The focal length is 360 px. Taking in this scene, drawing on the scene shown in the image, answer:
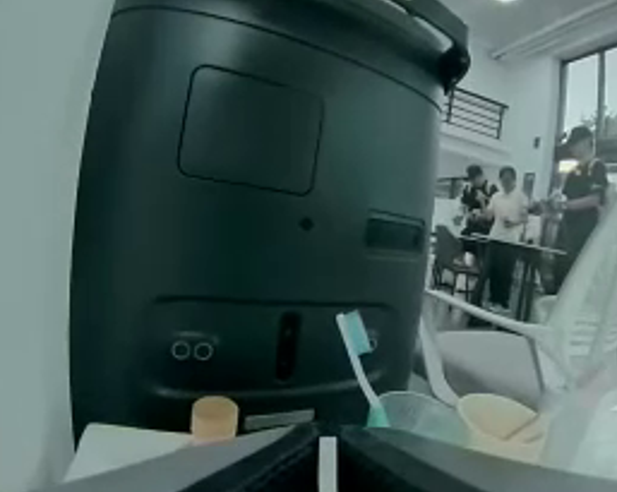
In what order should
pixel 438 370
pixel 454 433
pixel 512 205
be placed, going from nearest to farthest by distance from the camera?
pixel 454 433, pixel 438 370, pixel 512 205

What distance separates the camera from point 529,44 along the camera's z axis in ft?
17.375

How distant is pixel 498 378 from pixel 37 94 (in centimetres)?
79.5

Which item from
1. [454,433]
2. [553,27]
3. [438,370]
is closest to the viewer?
[454,433]

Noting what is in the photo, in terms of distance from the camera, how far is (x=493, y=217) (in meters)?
3.549

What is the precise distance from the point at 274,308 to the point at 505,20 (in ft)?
24.072

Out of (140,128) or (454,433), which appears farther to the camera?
(140,128)

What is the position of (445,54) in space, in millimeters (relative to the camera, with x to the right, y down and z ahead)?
(202, -289, 484)

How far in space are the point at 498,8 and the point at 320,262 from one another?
704.2 cm

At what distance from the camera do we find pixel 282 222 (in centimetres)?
41.9

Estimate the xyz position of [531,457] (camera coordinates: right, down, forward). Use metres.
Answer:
(0.181, 0.175, 0.242)

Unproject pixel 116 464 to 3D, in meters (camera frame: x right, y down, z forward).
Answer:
(-0.154, 0.173, 0.246)

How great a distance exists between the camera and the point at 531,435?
0.260m

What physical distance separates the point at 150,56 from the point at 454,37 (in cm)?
39.6

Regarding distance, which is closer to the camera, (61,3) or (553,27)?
(61,3)

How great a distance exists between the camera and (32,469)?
0.219m

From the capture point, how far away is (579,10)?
412.7cm

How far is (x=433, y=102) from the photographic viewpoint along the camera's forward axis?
0.521 metres

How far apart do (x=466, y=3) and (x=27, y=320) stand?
7.201 metres

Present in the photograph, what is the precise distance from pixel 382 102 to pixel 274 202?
0.208 meters

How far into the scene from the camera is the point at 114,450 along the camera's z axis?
0.852 feet

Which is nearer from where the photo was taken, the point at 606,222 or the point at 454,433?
the point at 454,433

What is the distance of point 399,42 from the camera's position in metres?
0.457
